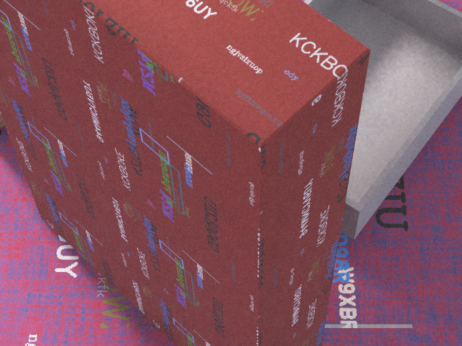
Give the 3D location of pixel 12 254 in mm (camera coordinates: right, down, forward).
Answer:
(-138, 51, 641)

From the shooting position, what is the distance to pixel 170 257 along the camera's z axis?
489 mm

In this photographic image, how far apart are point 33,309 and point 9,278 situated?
0.027 metres

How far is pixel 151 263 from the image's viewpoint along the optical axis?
1.719 feet

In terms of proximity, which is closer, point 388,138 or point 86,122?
point 86,122

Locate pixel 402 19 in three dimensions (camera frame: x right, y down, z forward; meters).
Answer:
(0.123, -0.110, 0.723)

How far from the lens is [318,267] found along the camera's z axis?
18.60 inches

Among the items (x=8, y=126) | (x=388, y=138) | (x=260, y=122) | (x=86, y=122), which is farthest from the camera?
(x=388, y=138)

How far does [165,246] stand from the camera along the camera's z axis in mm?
483

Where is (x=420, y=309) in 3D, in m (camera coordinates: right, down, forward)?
(0.116, 0.083, 0.617)

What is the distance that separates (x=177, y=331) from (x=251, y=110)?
27.7 centimetres

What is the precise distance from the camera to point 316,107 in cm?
34.0

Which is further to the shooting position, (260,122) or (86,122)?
(86,122)

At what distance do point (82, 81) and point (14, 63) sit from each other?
0.225 feet

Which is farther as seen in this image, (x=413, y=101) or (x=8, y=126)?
(x=413, y=101)

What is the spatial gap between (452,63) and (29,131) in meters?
0.320

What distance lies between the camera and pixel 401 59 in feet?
2.326

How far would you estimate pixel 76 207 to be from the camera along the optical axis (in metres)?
0.565

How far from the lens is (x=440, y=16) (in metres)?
0.695

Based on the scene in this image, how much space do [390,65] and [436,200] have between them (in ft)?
0.355

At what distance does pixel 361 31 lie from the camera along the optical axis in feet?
2.370

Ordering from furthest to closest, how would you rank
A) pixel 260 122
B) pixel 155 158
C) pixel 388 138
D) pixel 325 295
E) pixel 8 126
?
pixel 388 138 > pixel 8 126 > pixel 325 295 > pixel 155 158 > pixel 260 122
